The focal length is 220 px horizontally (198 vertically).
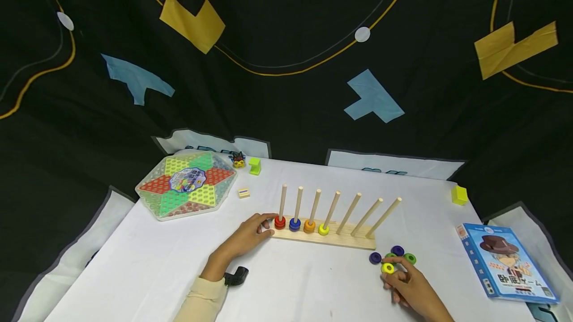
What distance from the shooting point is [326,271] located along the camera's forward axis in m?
0.513

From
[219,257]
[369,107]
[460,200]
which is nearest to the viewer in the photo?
[219,257]

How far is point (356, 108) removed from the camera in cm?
53.8

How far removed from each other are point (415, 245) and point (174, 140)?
2.602 feet

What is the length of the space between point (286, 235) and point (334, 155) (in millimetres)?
324

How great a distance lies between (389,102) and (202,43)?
44.9cm

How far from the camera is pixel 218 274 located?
431mm

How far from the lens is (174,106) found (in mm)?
612

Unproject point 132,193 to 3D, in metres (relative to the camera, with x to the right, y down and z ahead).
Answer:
(-0.454, 0.104, 0.617)

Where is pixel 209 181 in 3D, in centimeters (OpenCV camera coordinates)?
(-25.3, 7.2, 66.4)

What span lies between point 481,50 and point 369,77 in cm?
19.5

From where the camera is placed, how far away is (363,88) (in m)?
0.496

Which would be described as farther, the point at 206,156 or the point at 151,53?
the point at 206,156

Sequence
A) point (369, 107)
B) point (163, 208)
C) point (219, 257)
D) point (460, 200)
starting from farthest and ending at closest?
point (460, 200) → point (163, 208) → point (369, 107) → point (219, 257)

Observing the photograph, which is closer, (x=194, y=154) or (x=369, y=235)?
(x=369, y=235)

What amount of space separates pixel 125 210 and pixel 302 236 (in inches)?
19.02

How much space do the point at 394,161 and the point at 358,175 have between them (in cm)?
12.6

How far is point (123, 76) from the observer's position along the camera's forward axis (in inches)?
18.61

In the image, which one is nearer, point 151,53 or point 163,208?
point 151,53

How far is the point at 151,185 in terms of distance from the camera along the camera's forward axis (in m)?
0.645

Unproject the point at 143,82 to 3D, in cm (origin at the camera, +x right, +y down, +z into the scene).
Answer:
(-35.7, -20.9, 52.1)

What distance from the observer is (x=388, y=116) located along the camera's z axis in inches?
21.59

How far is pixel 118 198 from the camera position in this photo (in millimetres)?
561
